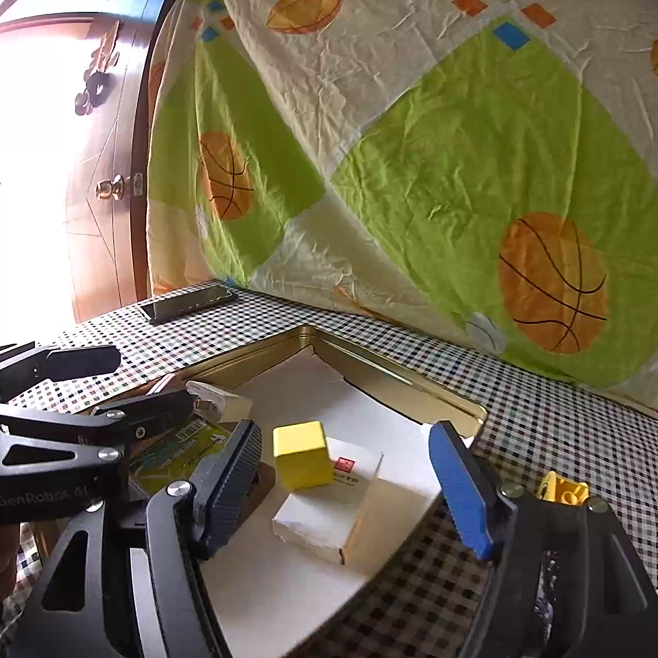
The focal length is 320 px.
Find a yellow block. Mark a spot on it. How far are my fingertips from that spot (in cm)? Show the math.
Where the fingertips would meet: pixel (346, 430), depth: about 12.9 cm
Yellow block: pixel (301, 454), depth: about 16.3 cm
Forward = object depth - fingertip depth = 16.3 - 12.9 = 3.4 cm
Right of the fingertips: about -2.4 cm
Down from the fingertips: about 2.4 cm
Distance = sqrt(forward^2 + right^2 + down^2) = sqrt(3.4^2 + (-2.4)^2 + 2.4^2) = 4.8 cm
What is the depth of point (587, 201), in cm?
24.7
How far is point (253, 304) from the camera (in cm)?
49.8
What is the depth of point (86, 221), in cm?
69.7
